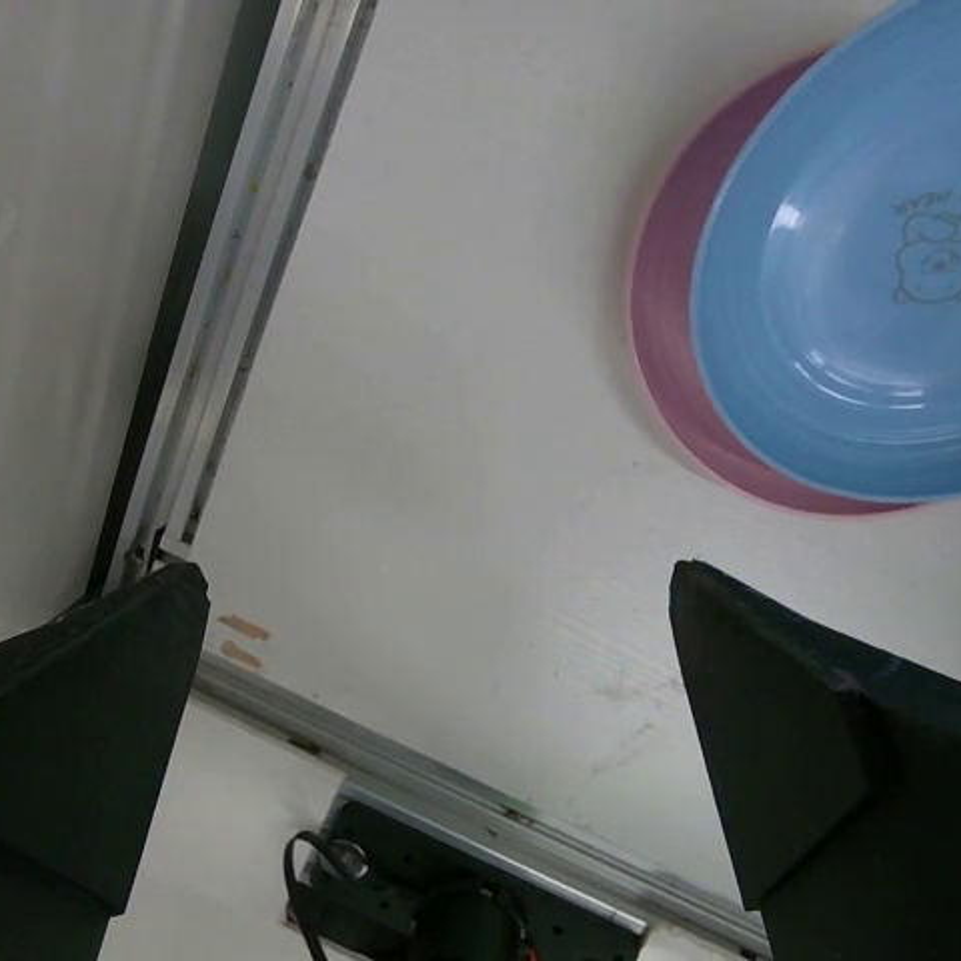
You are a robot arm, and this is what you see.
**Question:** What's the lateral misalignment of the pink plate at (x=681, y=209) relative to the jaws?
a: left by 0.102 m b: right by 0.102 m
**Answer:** b

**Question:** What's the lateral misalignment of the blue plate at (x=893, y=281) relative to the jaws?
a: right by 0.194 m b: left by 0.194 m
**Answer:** a

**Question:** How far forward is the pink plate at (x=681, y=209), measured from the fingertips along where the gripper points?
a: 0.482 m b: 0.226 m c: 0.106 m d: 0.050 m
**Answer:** b

